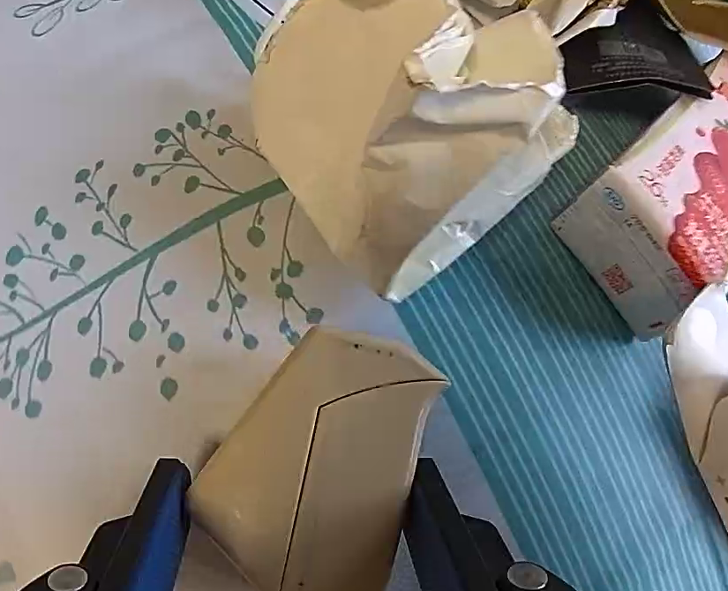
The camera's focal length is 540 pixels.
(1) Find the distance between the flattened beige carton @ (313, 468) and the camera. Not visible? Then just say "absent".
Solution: Close to 98 millimetres.
